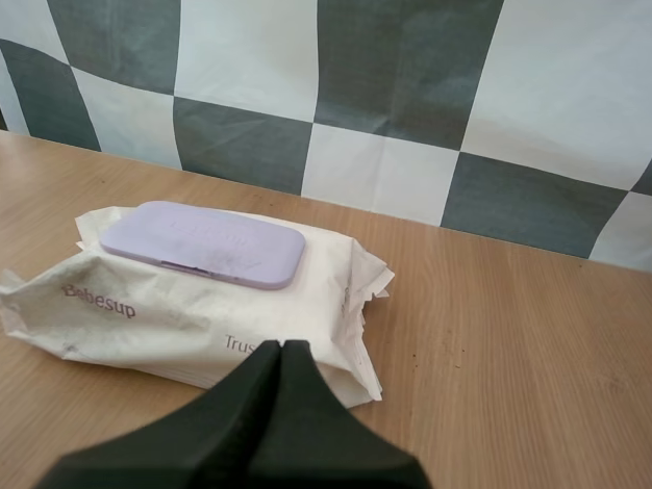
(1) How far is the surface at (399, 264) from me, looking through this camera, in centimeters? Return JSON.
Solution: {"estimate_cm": 36.8}
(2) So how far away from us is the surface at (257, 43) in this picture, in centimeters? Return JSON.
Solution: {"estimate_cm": 40.6}
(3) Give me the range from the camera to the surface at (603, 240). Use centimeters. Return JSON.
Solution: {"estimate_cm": 40.0}
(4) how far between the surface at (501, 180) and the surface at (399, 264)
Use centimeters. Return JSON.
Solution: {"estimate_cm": 14.2}
